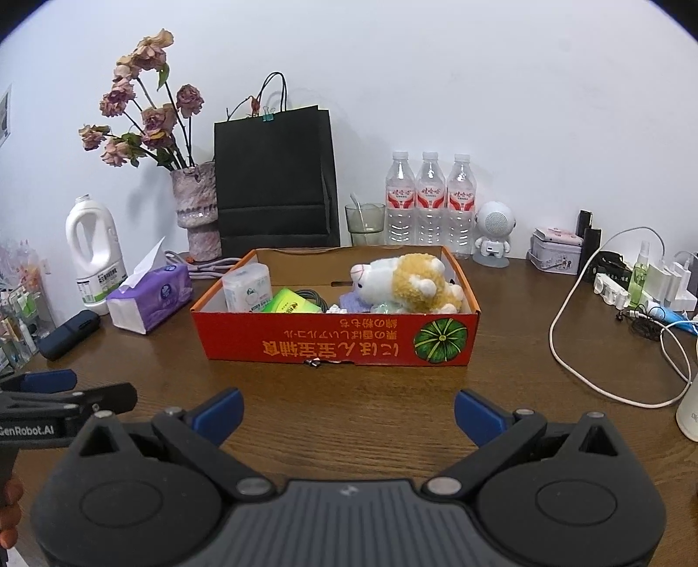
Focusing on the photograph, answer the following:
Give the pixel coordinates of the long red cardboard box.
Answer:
(336,345)

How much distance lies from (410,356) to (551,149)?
0.580m

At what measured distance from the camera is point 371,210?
0.670m

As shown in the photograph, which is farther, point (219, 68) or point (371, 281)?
point (219, 68)

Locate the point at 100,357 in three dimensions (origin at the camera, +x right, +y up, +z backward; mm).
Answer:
(-392, -69, -392)

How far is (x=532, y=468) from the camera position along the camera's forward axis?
0.185 ft

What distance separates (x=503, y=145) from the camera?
0.569 m

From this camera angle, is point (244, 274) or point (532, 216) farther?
point (532, 216)

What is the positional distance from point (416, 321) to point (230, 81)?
73.8 cm

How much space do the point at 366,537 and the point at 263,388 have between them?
31.6 centimetres

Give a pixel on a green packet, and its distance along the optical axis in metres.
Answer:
(290, 303), 0.383 metres

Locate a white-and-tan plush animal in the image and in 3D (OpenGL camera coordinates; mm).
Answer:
[406, 284], at (59, 32, -344)

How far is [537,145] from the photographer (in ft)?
1.789

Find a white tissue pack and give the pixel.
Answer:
[247,290]

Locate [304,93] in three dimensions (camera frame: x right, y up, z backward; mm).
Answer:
(-104, 494, -602)

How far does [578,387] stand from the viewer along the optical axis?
0.993 feet

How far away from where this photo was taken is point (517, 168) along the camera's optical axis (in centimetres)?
58.5

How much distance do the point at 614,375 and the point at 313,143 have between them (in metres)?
0.628

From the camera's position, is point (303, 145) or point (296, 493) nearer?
point (296, 493)

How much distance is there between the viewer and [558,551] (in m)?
0.033

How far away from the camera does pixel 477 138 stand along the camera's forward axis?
0.576m
